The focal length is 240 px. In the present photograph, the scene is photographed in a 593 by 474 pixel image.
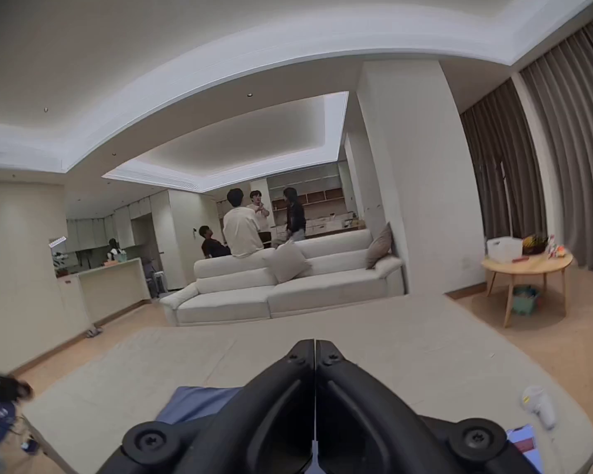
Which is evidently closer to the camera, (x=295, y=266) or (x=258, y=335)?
(x=258, y=335)

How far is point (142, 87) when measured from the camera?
1834mm

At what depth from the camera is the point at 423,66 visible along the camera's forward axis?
165.9 cm

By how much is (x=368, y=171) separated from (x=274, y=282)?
246.2 cm

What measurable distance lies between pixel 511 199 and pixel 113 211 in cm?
861.2

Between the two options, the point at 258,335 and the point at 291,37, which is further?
the point at 291,37

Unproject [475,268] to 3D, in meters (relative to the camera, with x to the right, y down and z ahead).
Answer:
(1.662, 0.281, 1.767)

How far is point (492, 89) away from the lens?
6.774 feet

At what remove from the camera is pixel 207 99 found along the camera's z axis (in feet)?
6.51

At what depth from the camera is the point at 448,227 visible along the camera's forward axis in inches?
70.00

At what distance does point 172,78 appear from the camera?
5.969 ft

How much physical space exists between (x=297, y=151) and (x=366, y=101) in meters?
3.48

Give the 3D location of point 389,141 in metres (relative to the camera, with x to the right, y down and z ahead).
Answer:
(0.777, -0.814, 1.793)

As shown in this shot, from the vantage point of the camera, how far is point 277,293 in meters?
2.24

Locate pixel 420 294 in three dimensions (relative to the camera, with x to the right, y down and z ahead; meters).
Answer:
(0.666, 0.306, 1.128)

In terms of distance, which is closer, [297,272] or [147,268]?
[297,272]

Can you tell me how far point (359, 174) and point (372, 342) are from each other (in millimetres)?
3449

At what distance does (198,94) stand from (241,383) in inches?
90.36

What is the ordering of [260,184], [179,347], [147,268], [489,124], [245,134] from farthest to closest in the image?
[260,184], [147,268], [245,134], [489,124], [179,347]

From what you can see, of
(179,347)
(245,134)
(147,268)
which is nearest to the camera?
(179,347)

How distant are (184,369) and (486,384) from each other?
1.08 meters

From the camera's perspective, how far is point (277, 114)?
10.918 feet

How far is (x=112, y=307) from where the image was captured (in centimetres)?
335.6
